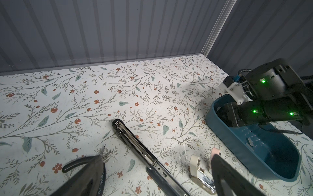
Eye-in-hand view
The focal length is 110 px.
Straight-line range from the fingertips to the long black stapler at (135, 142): 191 millimetres.
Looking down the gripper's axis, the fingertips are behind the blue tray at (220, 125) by 198 millimetres.
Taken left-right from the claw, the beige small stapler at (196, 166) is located 84 millimetres to the right.
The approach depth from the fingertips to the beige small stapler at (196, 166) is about 82 millimetres.
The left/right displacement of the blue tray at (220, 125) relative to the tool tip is 195 millimetres to the right.
